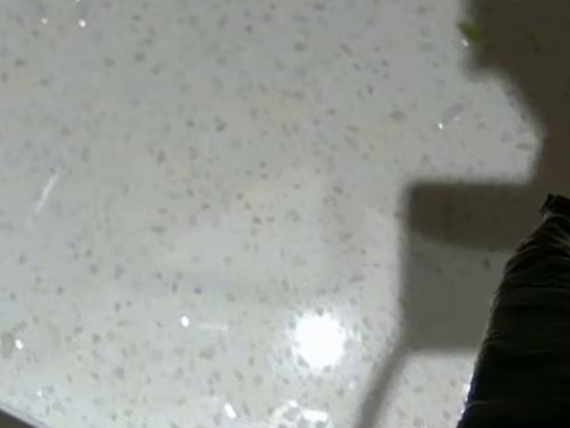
Checking: how far is point <306, 408> from my camera right now?
296 millimeters.
Point <181, 347> — depth?
300 millimeters.
Find the distance between point <237, 83> and the camera.
297 millimeters.
How far does the camera sit from point <186, 423>?
300 millimeters.
Point <237, 83> from point <186, 423>, distance?
113 millimeters.
Depth reading at point <388, 424>?
292 millimeters.
Guess how far point <93, 31> is from the lens.
302 millimeters.
So how far away from us is point <397, 28> in this picture?
292 millimeters.
